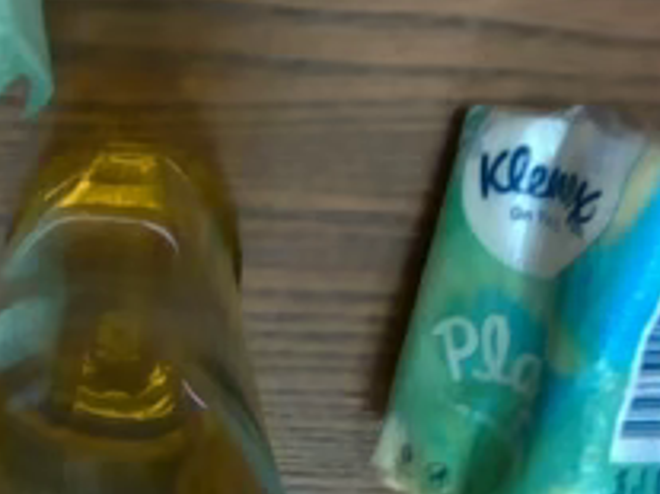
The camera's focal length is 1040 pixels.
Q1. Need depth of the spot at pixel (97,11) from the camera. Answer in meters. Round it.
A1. 0.19

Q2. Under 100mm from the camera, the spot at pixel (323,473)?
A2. nope

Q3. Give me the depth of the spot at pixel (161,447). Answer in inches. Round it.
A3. 4

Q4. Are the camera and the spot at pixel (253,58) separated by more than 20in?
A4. nope

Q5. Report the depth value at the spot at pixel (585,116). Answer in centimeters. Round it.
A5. 18

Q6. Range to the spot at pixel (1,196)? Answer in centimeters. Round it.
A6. 20

